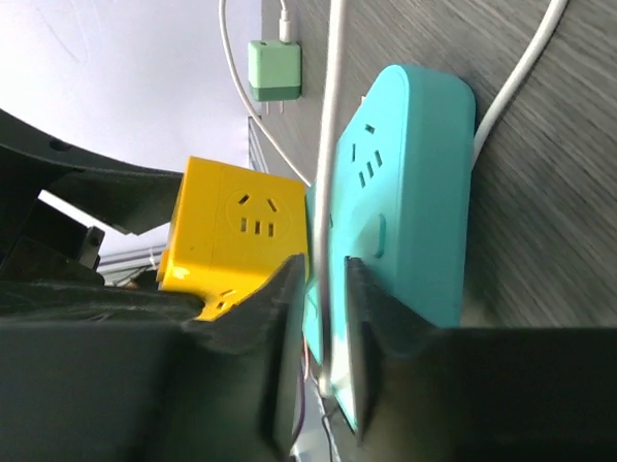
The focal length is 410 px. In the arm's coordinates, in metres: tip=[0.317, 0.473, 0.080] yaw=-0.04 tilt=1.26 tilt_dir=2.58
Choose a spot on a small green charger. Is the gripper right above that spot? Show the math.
Small green charger: pixel (273, 60)
Where the gripper would land: (463, 238)
Gap right in the image ≈ -0.215 m
Gap up in the image ≈ 0.066 m
Image right, in the arm's axes = (cos(yaw), sin(yaw)) = (cos(-0.04), sin(-0.04)) = (0.999, -0.040)
Image up, in the arm's axes = (-sin(yaw), cos(yaw)) = (0.040, 0.999)
Move = gap right · image right + gap up · image up = -0.215 · (0.999, -0.040) + 0.066 · (0.040, 0.999) = (-0.212, 0.075) m
New position = tip + move = (0.317, 0.473) + (-0.212, 0.075) = (0.105, 0.548) m
Distance to move = √((-0.212)² + 0.075²) = 0.225 m
Lined up (within 0.02 m)? 0.225 ≥ 0.02, so no
